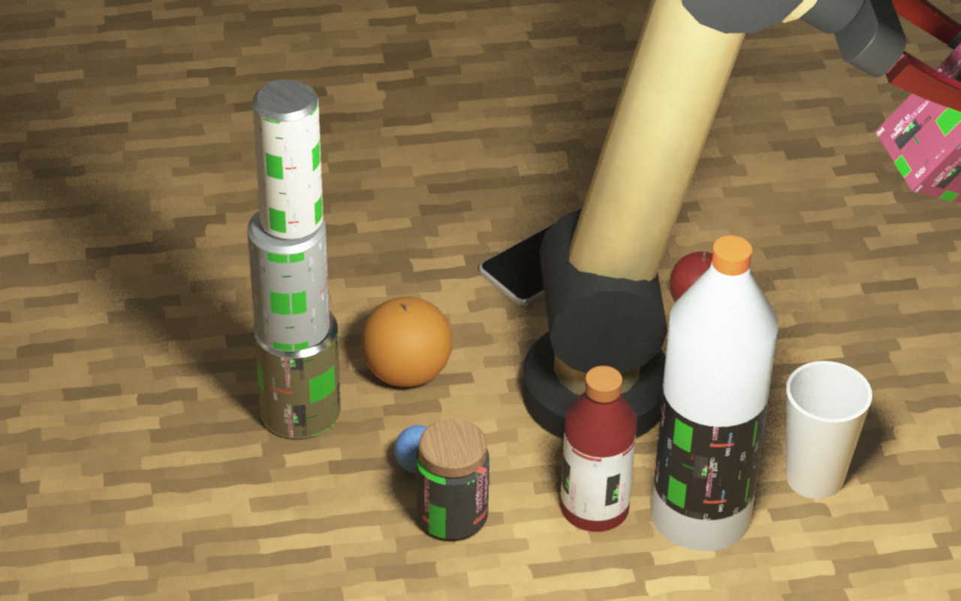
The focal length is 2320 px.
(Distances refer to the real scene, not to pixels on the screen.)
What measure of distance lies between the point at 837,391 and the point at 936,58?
2.054 ft

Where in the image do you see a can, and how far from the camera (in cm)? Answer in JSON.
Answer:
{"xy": [299, 386], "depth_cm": 205.0}

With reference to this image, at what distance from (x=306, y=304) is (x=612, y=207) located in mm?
274

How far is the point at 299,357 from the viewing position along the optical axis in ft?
6.647

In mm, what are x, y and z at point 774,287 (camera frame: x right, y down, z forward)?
(285, -13, 2258)

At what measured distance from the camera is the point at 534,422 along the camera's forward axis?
6.954ft

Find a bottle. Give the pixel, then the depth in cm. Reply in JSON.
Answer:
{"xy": [714, 403], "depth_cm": 188.7}

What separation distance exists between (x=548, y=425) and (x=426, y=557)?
0.184 metres

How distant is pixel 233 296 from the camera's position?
7.339 ft

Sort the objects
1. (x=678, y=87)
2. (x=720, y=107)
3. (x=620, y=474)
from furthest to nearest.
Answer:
(x=720, y=107), (x=620, y=474), (x=678, y=87)

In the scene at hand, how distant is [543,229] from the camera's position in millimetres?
2302

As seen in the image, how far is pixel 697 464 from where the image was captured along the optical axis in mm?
1939

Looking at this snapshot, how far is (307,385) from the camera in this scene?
2051 mm

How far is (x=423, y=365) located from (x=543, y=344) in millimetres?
117

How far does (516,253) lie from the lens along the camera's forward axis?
227.6 cm

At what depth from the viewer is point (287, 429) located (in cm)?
208.9

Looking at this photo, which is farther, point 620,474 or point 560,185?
point 560,185

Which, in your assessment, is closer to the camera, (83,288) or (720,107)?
(83,288)

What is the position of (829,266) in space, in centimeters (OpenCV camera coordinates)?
(34.3, -3.4, 228.1)
